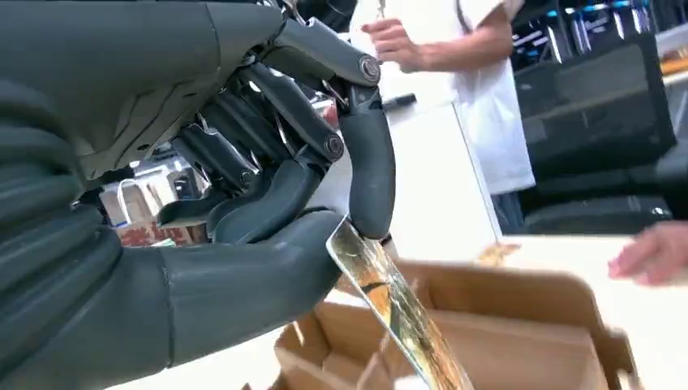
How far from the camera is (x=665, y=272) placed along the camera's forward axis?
9.73 inches

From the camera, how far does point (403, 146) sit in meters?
0.39

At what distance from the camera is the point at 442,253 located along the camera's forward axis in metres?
0.39

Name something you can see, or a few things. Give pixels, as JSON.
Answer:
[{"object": "thin glossy card", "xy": [398, 312]}, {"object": "box", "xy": [520, 324]}]
